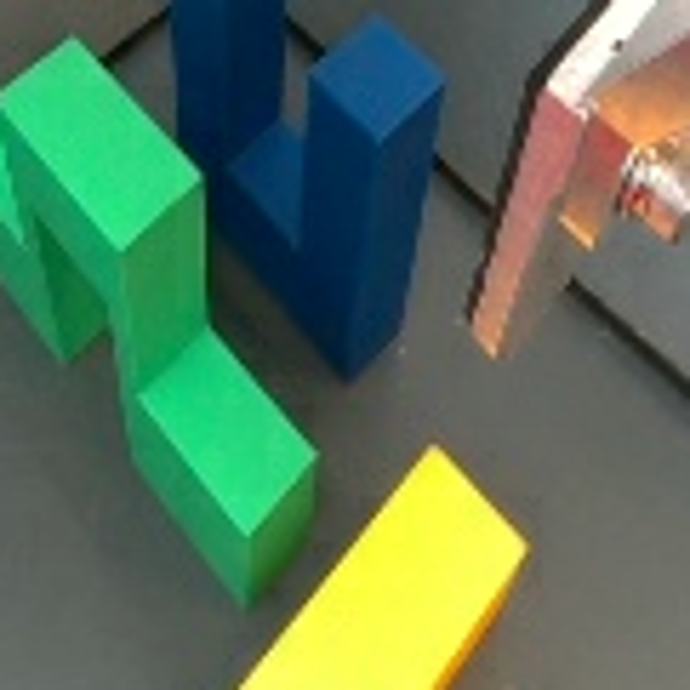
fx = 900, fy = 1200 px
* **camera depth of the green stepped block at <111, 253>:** 23.7 centimetres.
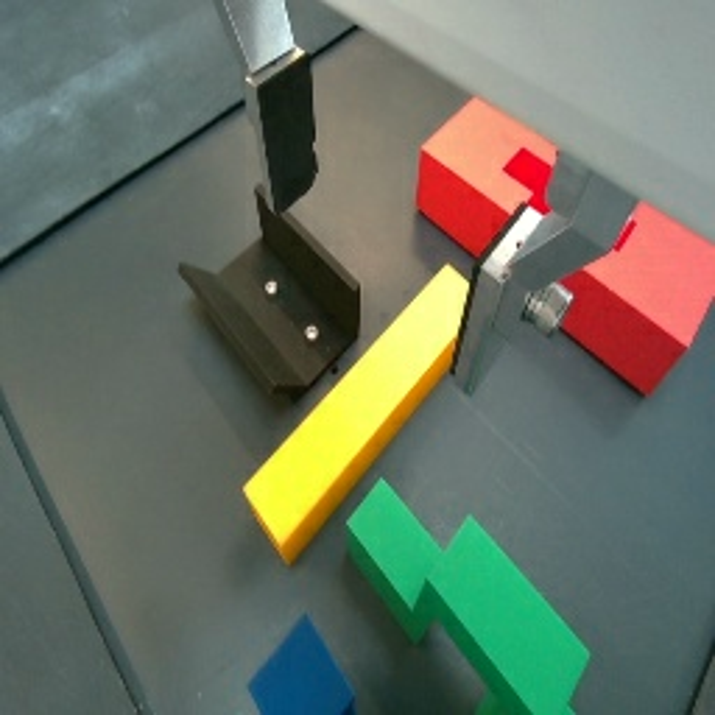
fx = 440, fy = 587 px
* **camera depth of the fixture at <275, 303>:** 36.6 centimetres.
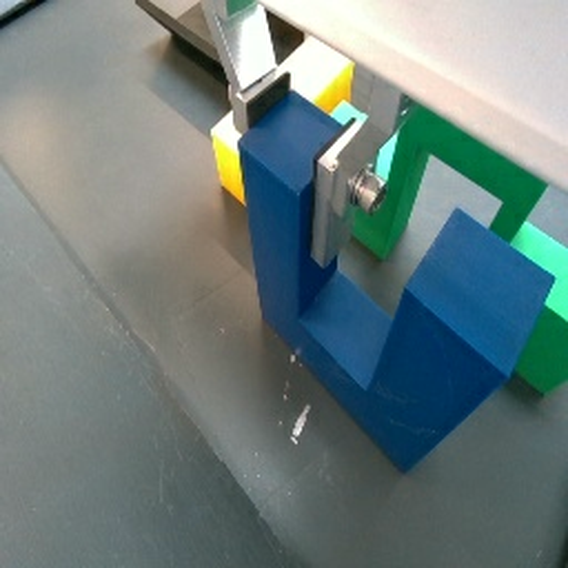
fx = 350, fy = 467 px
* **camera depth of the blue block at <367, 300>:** 17.2 centimetres.
